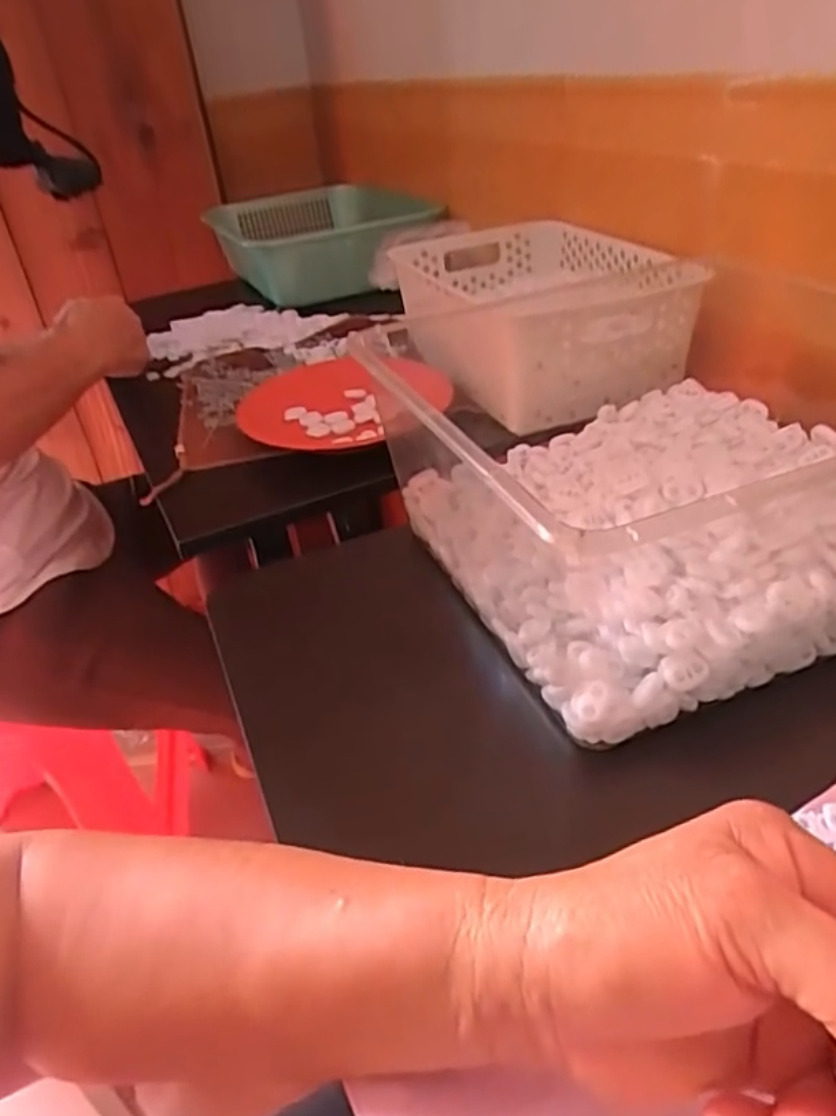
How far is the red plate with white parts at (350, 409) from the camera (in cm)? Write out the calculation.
Edge pixels: (237, 427), (449, 381)
Actual span: about 20.2 cm
Span in the image = sqrt((449 - 237)^2 + (427 - 381)^2) = 217 px
Focal length: about 770 px
Distance = focal length * actual span / span in the image = 770 * 20.2 / 217 = 71.7 cm
